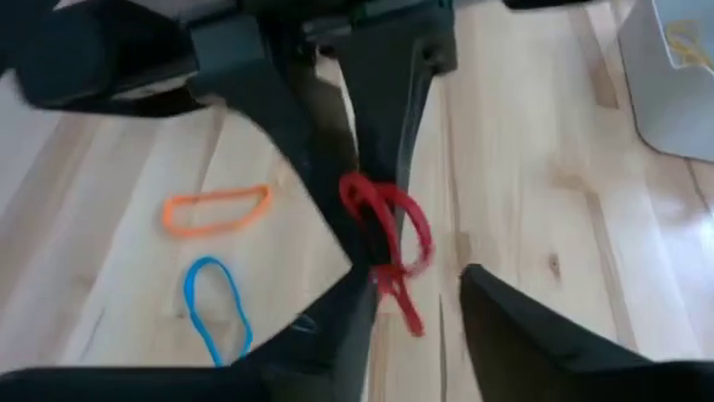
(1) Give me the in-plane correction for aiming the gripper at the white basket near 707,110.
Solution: 233mm to the right, 26mm up
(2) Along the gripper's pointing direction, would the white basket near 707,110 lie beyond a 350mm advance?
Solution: nope
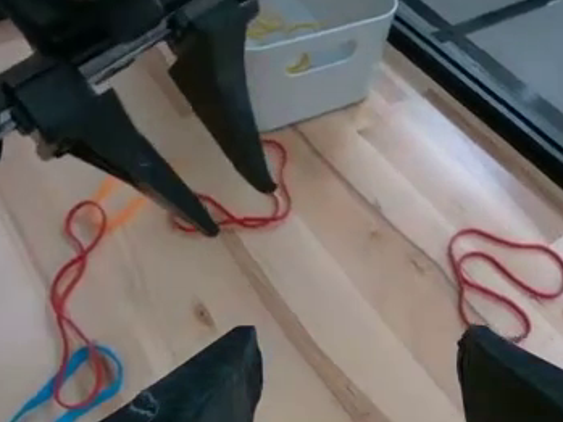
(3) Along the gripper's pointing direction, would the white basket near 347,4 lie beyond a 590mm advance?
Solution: nope
